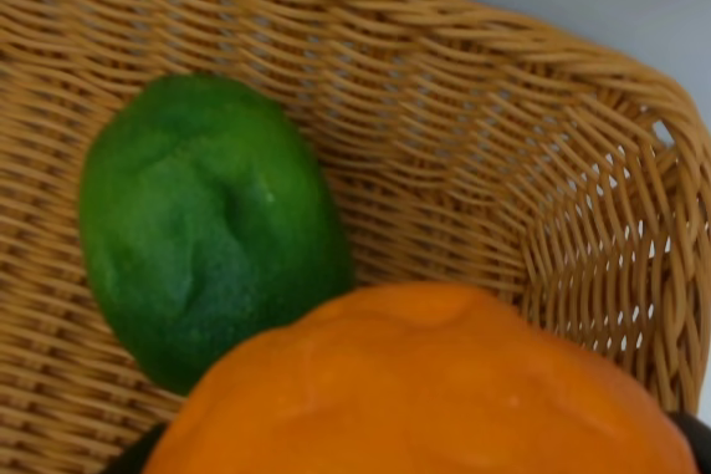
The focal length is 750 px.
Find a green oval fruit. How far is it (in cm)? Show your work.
Position in the image: (214, 237)
Edge pixels: (91, 286), (309, 149)
Span in pixels = √((309 − 91)² + (286 − 149)²) = 257 px
Physical span ≈ 6.2 cm
Distance from the camera = focal length × physical span / span in pixels = 750 × 6.2 / 257 = 18.1 cm
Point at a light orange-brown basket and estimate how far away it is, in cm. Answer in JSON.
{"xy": [492, 152], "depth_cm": 23.8}
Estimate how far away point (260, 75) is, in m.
0.222
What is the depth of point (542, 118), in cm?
22.2
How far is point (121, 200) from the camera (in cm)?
17.5
